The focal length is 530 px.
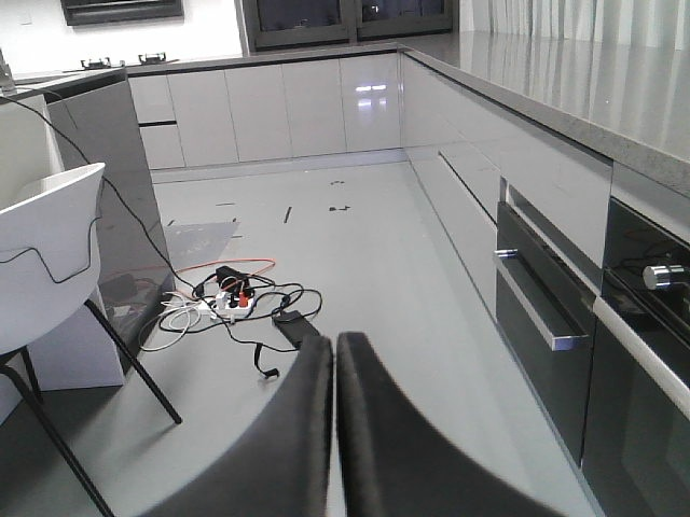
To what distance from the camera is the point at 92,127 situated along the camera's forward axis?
1655mm

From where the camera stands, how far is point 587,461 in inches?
41.72

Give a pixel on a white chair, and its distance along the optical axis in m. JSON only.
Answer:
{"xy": [49, 248], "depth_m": 1.079}

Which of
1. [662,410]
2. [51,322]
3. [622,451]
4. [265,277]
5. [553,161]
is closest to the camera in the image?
[662,410]

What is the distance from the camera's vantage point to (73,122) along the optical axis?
5.093ft

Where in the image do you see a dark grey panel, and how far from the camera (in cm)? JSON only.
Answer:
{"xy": [122, 203], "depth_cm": 182.5}

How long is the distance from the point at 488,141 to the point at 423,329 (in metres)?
0.690

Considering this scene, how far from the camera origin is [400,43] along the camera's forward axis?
3.289 metres

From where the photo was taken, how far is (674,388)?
0.665 m

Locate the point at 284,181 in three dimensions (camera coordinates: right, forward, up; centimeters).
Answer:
(-32.9, 368.1, 37.8)

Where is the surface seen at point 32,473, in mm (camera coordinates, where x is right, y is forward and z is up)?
(-772, 1389, -615)

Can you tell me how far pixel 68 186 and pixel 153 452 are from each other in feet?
2.483

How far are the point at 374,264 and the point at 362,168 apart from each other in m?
1.583

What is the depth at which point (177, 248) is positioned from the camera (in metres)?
2.723

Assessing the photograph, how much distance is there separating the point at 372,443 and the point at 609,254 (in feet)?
2.876

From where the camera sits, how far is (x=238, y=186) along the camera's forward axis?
363.9cm

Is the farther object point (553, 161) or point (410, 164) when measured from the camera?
point (410, 164)

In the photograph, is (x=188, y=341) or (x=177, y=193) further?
(x=177, y=193)

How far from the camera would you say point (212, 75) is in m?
3.578
